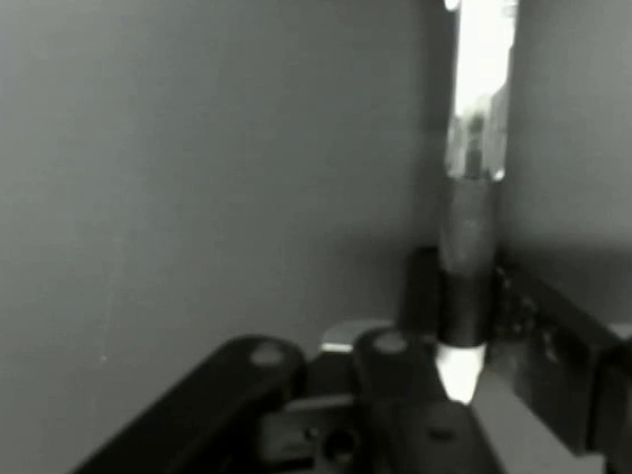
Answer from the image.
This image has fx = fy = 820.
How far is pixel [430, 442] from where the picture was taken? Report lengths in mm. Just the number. 97
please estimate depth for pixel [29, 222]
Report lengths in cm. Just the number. 17.8
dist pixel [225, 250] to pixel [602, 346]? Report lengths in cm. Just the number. 8.3
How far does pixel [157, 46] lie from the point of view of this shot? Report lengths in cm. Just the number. 16.1
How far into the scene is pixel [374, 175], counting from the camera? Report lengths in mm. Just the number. 169
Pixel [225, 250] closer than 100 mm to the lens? Nope.
